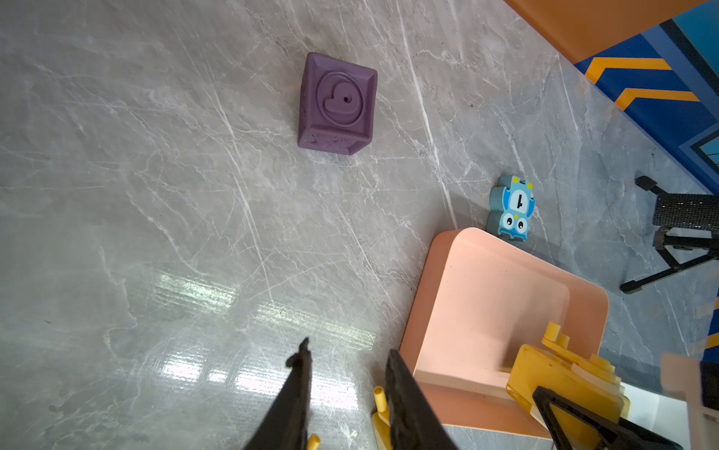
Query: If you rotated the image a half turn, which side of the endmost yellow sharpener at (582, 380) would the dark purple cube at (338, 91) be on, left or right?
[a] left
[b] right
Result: [b]
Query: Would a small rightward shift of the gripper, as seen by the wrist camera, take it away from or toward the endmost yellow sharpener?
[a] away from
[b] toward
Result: [b]
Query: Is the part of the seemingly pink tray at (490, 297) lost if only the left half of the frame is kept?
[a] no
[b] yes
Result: [b]
